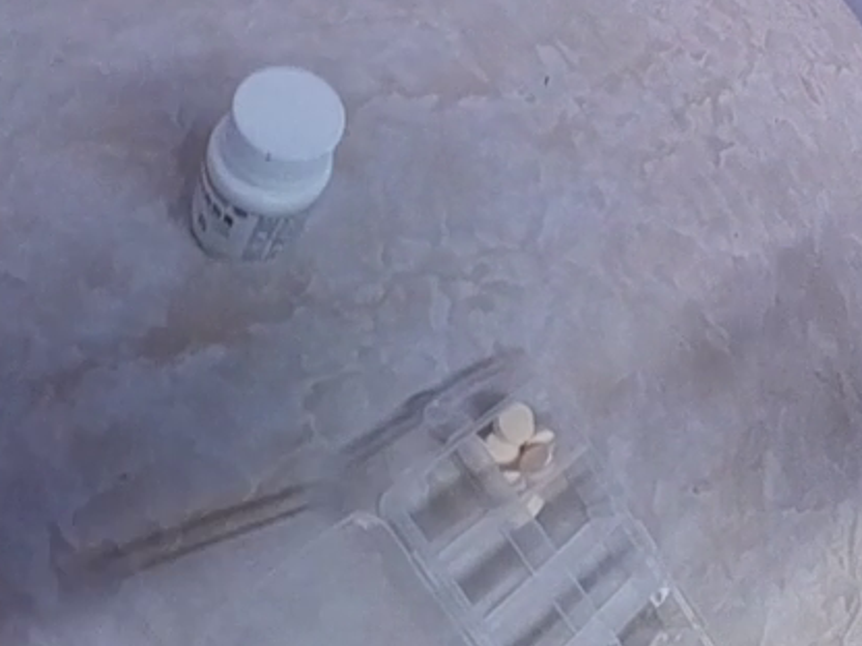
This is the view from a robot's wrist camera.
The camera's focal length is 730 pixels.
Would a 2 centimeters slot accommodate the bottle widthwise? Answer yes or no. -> No
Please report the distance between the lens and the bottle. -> 16.6 centimeters
